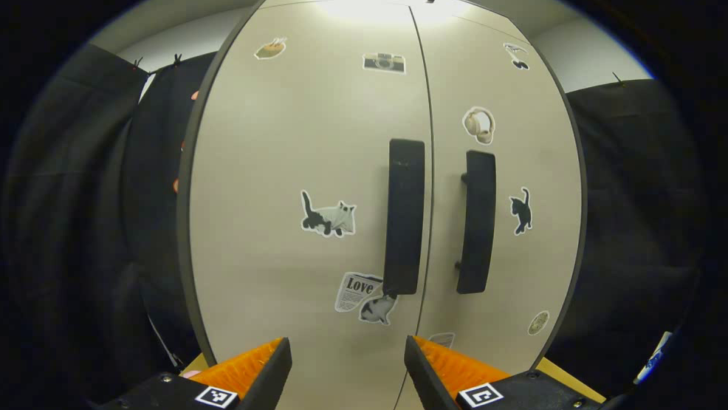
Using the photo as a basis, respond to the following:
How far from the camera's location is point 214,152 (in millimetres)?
206

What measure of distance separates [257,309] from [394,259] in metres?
0.158

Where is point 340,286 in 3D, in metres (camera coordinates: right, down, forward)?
(-0.023, 0.091, 0.220)

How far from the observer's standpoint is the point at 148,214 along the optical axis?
57.7 cm

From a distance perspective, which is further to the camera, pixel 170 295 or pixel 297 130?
pixel 170 295

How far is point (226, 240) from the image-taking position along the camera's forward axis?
0.208 metres

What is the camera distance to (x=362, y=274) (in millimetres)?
222

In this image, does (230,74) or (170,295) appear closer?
(230,74)

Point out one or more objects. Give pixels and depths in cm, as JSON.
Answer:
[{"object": "cabinet", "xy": [292, 142], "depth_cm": 21.6}]

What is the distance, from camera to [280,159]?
21.5 centimetres

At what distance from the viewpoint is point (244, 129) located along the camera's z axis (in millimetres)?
211

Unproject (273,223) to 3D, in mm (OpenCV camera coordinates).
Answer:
(-86, 19, 213)

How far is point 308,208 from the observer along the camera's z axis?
21.7cm

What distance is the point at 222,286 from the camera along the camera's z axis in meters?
0.206

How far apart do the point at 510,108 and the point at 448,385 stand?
1.103 feet

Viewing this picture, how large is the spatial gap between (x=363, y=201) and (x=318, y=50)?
0.213 m

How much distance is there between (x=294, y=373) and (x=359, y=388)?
0.301ft
